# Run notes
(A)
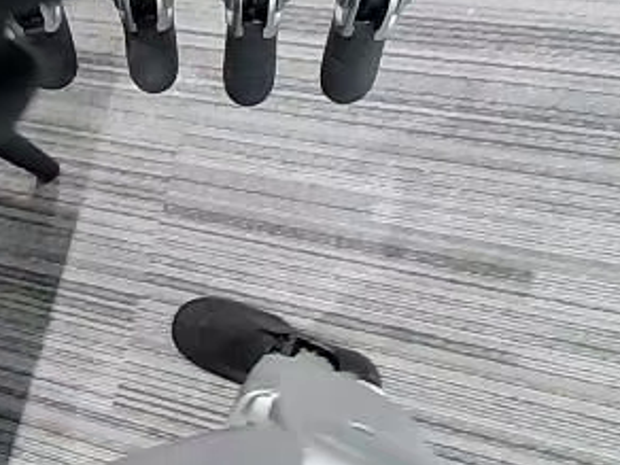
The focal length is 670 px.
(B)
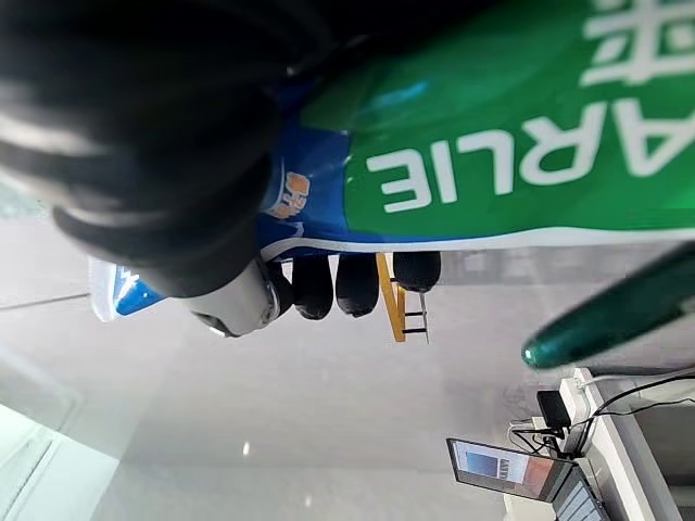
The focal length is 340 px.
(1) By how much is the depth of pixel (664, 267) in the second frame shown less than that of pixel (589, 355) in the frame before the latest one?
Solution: 52.0 cm
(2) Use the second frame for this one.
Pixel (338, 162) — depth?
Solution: 9.2 cm
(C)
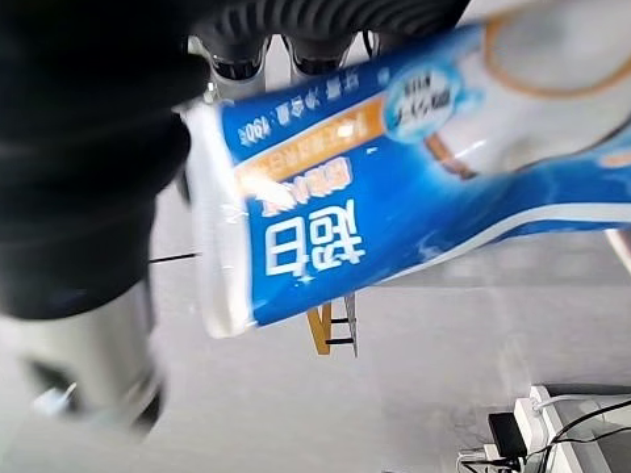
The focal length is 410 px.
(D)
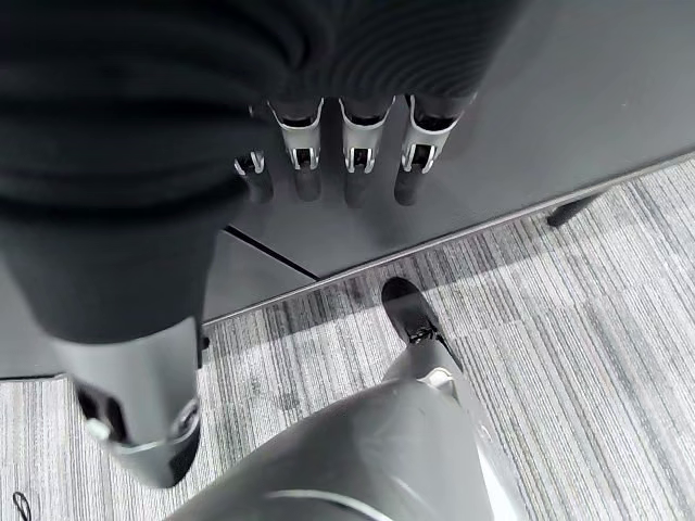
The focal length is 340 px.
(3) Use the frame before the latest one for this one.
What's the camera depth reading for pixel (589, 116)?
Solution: 9.2 cm
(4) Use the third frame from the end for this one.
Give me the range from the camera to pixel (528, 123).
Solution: 7.3 cm
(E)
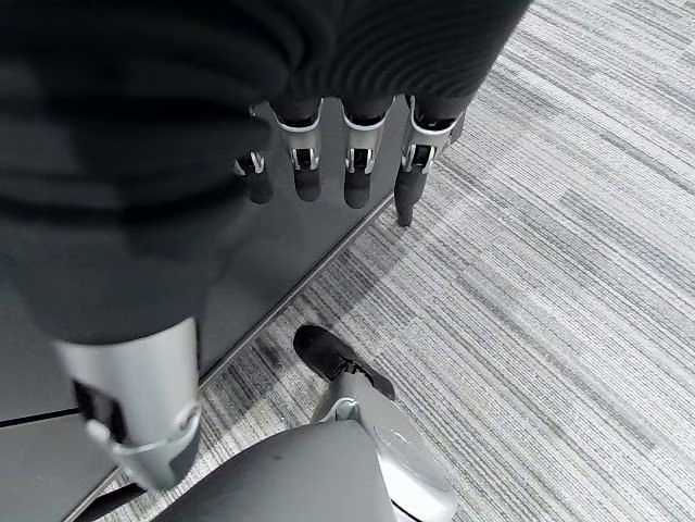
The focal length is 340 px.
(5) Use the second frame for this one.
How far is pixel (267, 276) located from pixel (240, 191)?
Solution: 3.8 cm
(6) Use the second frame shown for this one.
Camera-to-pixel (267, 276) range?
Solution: 10.3 cm
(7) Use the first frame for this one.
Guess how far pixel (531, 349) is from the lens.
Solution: 60.2 cm
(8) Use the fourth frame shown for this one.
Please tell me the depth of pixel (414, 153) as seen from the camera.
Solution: 13.9 cm
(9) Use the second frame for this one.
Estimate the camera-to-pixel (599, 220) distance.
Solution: 8.4 cm
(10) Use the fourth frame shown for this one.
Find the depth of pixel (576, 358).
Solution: 50.9 cm
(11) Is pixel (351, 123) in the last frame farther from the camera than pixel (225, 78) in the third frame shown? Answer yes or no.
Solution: Yes
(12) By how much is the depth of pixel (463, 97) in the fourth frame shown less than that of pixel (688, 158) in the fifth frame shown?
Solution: 46.4 cm
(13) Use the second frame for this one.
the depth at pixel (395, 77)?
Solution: 7.5 cm
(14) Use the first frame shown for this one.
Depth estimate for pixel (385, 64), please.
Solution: 65.8 cm
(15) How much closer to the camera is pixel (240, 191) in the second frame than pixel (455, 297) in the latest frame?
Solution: 50.3 cm
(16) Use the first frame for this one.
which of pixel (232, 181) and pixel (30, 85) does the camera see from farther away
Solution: Pixel (232, 181)
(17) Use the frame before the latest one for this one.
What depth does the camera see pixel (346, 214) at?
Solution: 24.3 cm
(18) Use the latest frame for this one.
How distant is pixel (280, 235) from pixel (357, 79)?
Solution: 21.2 cm
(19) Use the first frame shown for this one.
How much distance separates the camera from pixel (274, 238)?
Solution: 63.7 cm
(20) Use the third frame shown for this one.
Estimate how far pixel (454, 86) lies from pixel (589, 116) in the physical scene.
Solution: 2.7 cm
